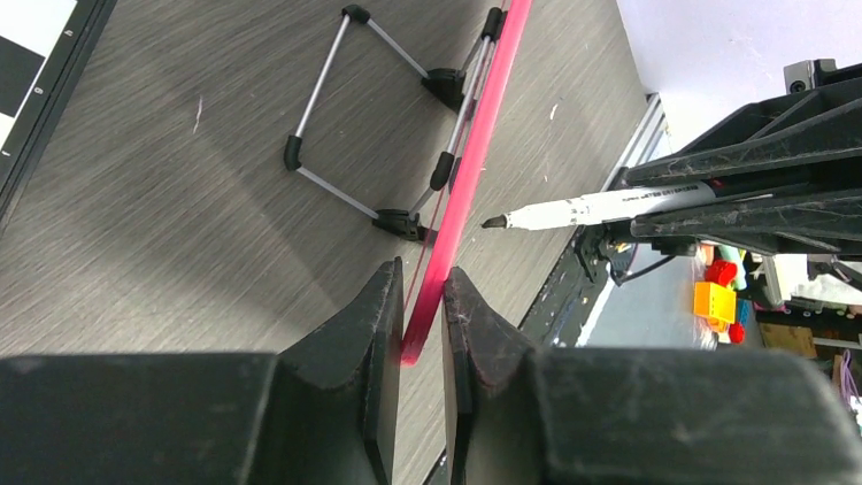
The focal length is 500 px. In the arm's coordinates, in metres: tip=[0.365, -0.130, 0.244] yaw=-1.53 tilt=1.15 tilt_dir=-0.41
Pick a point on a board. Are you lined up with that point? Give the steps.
Board: at (27, 10)
Spot straight below the gripper: (173, 264)
Error right in the picture ~ -0.084 m
Error up in the picture ~ 0.129 m
Picture right, in the arm's axes = (cos(yaw), sin(yaw)) = (cos(-1.53), sin(-1.53)) = (0.041, -0.999)
Picture up, in the arm's axes = (-sin(yaw), cos(yaw)) = (0.999, 0.041)
Move = error right * picture right + error up * picture up = -0.084 * (0.041, -0.999) + 0.129 * (0.999, 0.041) = (0.125, 0.089) m
Goal = tip + move = (0.365, -0.130) + (0.125, 0.089) = (0.490, -0.041) m
Distance to move = sqrt(0.125**2 + 0.089**2) = 0.153 m
Lined up (within 0.02 m)? 0.153 >= 0.02, so no
